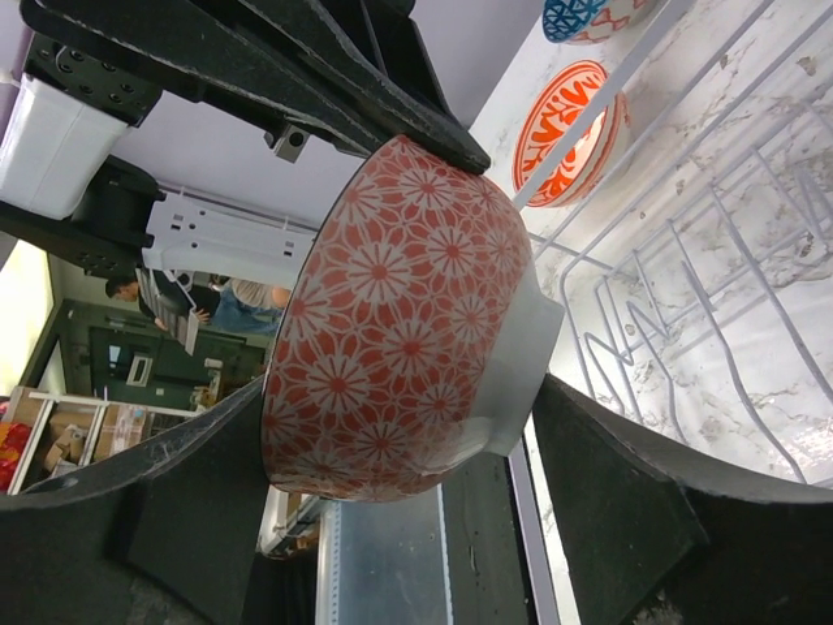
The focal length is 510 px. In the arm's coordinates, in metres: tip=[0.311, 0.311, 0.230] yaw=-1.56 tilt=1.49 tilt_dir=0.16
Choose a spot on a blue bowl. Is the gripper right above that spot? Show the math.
Blue bowl: pixel (565, 18)
Where the gripper would land: (824, 465)
Gap right in the picture ≈ -0.038 m
Gap up in the picture ≈ 0.398 m
Picture right, in the arm's axes = (cos(yaw), sin(yaw)) = (cos(-1.56), sin(-1.56)) = (0.011, -1.000)
Picture up, in the arm's axes = (-sin(yaw), cos(yaw)) = (1.000, 0.011)
Move = gap right × picture right + gap up × picture up = -0.038 × (0.011, -1.000) + 0.398 × (1.000, 0.011) = (0.398, 0.042) m
New position = tip + move = (0.311, 0.311) + (0.398, 0.042) = (0.709, 0.353) m
Distance to move = √(0.398² + 0.042²) = 0.400 m
Lined up (within 0.02 m)? 0.400 ≥ 0.02, so no
